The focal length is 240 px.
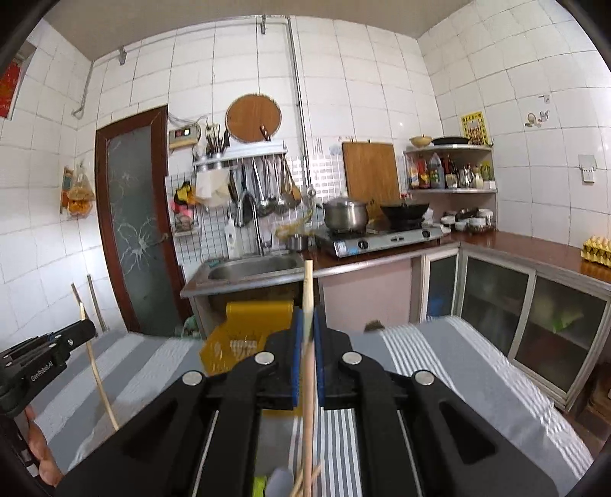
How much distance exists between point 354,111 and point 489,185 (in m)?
1.151

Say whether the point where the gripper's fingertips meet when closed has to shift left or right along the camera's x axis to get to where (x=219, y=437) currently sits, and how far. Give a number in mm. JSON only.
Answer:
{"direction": "left", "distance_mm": 21}

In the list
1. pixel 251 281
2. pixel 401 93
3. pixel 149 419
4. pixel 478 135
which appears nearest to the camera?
pixel 149 419

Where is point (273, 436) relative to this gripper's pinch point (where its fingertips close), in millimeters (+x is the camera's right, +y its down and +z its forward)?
(-47, 228, 127)

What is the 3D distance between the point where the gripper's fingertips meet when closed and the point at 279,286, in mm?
970

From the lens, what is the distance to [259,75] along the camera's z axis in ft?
4.256

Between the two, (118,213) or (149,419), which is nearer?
(149,419)

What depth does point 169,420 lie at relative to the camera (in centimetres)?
4.6

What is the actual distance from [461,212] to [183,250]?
2.140 meters

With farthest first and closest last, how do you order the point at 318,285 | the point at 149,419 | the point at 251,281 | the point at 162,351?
the point at 318,285 > the point at 251,281 > the point at 162,351 > the point at 149,419

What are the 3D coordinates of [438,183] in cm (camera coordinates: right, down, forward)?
(99.7, -50.7, 152.5)

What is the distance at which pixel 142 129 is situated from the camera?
3.903 ft

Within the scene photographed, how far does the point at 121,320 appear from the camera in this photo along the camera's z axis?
4.507 feet

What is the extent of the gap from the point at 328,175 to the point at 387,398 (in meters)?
1.590

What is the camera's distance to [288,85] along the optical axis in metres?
1.360

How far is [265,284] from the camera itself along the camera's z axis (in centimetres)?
96.9

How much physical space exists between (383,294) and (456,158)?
1270 millimetres

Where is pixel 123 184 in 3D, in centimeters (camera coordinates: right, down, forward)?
(-128.6, -47.2, 124.1)

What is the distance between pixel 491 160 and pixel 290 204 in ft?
5.131

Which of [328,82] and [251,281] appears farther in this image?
[328,82]

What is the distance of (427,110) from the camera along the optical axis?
1.640 m

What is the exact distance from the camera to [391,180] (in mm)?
1631

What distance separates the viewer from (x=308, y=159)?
147.5 centimetres

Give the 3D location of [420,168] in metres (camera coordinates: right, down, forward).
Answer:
(0.893, -0.645, 1.614)

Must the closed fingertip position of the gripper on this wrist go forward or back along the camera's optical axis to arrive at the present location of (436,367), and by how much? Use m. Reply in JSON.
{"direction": "forward", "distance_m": 0.209}

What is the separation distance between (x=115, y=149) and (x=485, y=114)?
9.158 feet

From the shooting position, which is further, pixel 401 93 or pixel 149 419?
pixel 401 93
